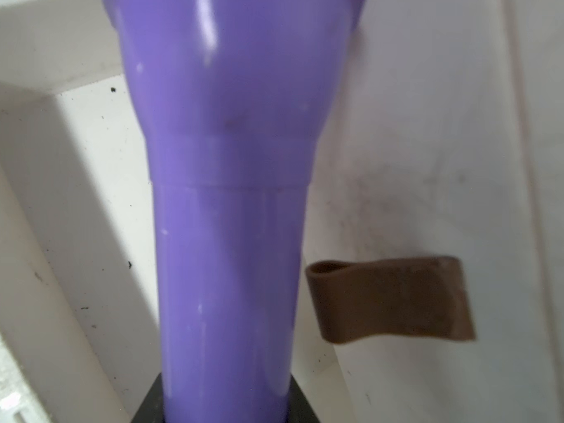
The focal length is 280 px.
Find the depth of the spot at x=324, y=364. A rough figure will do. Spell it out.
Answer: twenty-two centimetres
How far does the spot at x=406, y=279 sit from the spot at x=324, y=364? A rough figure will do. Spell it out.
Answer: seventeen centimetres
From the camera's viewpoint, is the spot at x=462, y=311 closer in than the spot at x=125, y=406? True or false?
Answer: true
From where the camera stands, is the spot at x=406, y=279 or the spot at x=49, y=213 closer?
Answer: the spot at x=406, y=279
How much distance lies between the spot at x=493, y=104 and the spot at x=114, y=193, point to point? A rough figure will do. Spell it out.
Answer: seventeen centimetres
What's the difference between how far the spot at x=114, y=193 is and how far the spot at x=493, y=104 is from the camera? A rough figure will do. Spell it out.
Answer: ten centimetres
dist the spot at x=49, y=213 to the spot at x=462, y=311? A rough figure will do. Spell it out.
Answer: eighteen centimetres
